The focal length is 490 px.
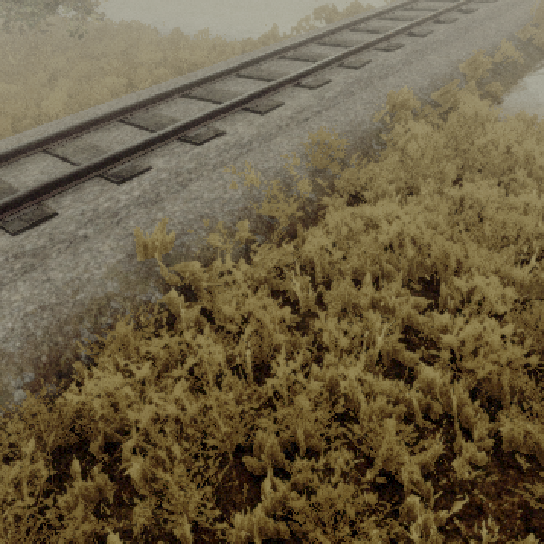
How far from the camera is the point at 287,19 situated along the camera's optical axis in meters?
18.5

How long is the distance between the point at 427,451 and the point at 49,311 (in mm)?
3527

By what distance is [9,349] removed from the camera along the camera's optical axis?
14.3ft

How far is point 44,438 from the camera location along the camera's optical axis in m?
3.69

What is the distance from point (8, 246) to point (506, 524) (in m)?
5.23

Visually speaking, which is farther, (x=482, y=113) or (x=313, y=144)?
(x=482, y=113)

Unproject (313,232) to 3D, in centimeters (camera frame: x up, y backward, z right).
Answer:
(49, -568, 48)

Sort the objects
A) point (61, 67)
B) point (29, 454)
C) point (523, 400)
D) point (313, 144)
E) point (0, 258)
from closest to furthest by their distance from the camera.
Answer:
1. point (29, 454)
2. point (523, 400)
3. point (0, 258)
4. point (313, 144)
5. point (61, 67)

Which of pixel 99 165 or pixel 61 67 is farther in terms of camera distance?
pixel 61 67

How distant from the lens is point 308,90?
8.57 metres

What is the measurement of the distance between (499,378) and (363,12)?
13784 millimetres

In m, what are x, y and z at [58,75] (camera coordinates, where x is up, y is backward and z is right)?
(5.35, -12.84, -5.76)

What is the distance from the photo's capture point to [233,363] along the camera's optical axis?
4.65 meters

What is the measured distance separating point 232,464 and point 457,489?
165 centimetres

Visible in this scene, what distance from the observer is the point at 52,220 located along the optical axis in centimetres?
571

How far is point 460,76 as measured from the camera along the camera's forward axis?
934cm

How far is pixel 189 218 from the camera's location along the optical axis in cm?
579

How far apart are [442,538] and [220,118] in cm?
636

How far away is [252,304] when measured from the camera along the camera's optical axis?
431 centimetres

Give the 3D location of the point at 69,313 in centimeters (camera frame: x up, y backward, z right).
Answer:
(-37, -468, -191)

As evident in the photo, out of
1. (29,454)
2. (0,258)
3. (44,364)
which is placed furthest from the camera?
(0,258)

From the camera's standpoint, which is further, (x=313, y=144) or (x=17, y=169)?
(x=17, y=169)

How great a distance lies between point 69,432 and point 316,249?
2901mm
